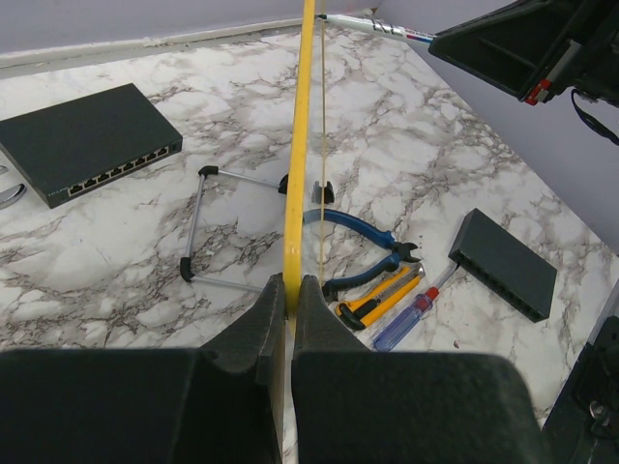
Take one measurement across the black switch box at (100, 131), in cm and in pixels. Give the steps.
True span ~ 16.1 cm
Opposite edges: (17, 168), (155, 107)
Span in pixels = sqrt((155 - 17)**2 + (168 - 107)**2) = 151 px
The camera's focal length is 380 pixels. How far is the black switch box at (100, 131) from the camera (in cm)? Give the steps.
Distance from the camera = focal length * true span / span in pixels = 380 * 16.1 / 151 = 40.5 cm
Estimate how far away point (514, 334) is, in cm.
51.4
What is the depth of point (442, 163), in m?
0.648
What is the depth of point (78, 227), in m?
0.378
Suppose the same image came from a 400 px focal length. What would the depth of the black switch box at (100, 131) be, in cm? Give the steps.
Distance from the camera = focal length * true span / span in pixels = 400 * 16.1 / 151 = 42.6 cm
